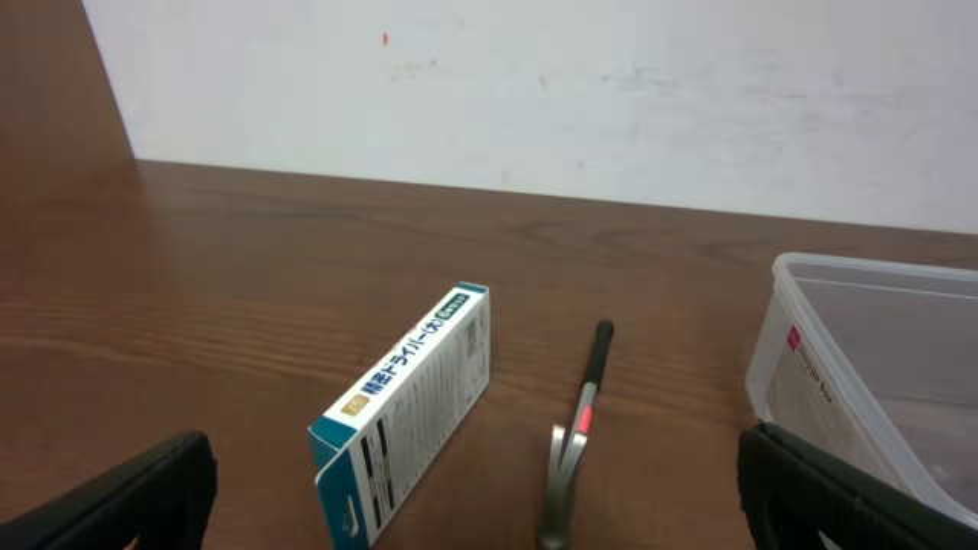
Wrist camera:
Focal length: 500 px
> You're trying to reach the box seen at (378,436). Move left or right?
Left
> From the tips of the fingers, how far is it to the container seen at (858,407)?
Roughly 7.4 inches
> How far forward along the gripper's axis does the box seen at (378,436) sit relative to the gripper's fingertips?
Roughly 3.8 inches
